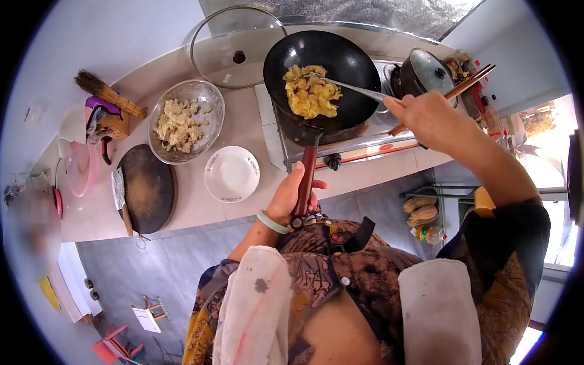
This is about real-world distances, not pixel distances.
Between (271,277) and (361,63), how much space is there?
53.7cm

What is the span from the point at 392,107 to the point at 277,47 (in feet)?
1.11

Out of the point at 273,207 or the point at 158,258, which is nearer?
the point at 273,207

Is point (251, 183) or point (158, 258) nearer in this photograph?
point (251, 183)

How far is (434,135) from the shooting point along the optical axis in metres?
0.21

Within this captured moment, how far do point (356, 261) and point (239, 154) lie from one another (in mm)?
496

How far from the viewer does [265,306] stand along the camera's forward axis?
16.1 centimetres

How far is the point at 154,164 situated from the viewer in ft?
1.79

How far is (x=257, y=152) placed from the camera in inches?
25.06

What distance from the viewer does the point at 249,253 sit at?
9.02 inches

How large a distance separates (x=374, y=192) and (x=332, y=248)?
3.721 feet

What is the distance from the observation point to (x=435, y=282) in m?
0.12

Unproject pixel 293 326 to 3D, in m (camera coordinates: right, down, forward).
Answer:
(0.003, 0.154, 0.162)

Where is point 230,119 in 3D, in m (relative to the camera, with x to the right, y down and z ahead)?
(-0.243, -0.245, 0.697)

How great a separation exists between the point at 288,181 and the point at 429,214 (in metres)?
1.35

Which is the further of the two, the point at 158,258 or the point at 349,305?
the point at 158,258

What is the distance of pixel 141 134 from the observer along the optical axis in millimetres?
580

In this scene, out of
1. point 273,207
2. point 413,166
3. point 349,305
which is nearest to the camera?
point 349,305

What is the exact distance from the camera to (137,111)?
52.8cm

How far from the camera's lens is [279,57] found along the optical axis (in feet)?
1.41

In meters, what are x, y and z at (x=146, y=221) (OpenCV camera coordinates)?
(-0.528, 0.147, 0.536)

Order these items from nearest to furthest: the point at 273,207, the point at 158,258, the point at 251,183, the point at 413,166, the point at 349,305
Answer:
the point at 349,305 → the point at 273,207 → the point at 251,183 → the point at 413,166 → the point at 158,258

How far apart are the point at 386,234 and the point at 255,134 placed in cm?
122.6
